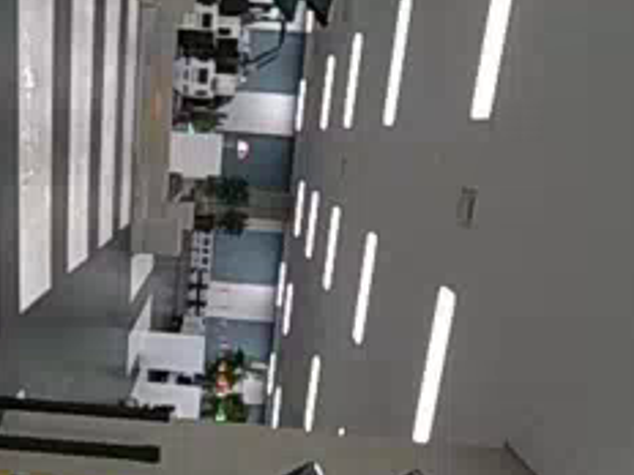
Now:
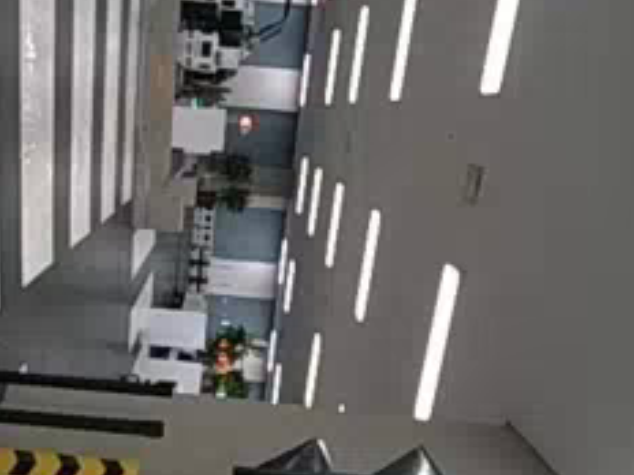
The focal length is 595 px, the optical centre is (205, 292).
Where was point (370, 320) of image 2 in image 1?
[367, 342]
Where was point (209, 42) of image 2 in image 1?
[205, 69]
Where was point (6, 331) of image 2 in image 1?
[4, 356]
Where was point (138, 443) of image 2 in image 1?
[134, 468]
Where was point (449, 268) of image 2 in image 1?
[445, 290]
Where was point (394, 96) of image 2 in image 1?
[388, 121]
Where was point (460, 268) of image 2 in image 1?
[455, 290]
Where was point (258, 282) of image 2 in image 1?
[257, 305]
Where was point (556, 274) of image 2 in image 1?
[549, 296]
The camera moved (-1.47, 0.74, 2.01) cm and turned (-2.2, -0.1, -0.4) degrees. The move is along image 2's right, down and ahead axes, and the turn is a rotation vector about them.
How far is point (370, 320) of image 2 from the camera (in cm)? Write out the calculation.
Match in image 1: (367, 342)
Lens distortion: small
Corrected for the turn = (367, 342) rotated by (2.2, 0.1, 0.4) degrees = (367, 320)
Parallax in x = 367 - 370 = -3 px, too small to triangulate
Depth by eye ≈ 623.0 cm
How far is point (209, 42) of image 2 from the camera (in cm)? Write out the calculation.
Match in image 1: (205, 69)
Lens distortion: small
Corrected for the turn = (205, 69) rotated by (2.2, 0.1, 0.4) degrees = (208, 43)
Parallax in x = 208 - 209 = -1 px, too small to triangulate
Depth by eye ≈ 850.5 cm
